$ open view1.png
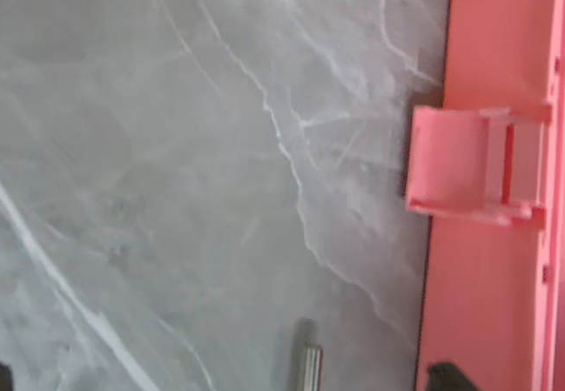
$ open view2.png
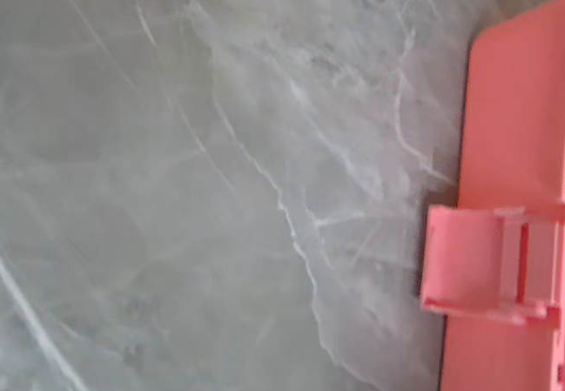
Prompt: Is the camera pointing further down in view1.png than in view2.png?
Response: yes

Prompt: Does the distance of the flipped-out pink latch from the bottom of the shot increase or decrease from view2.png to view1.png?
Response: increase

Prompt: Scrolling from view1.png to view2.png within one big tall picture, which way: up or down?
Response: up

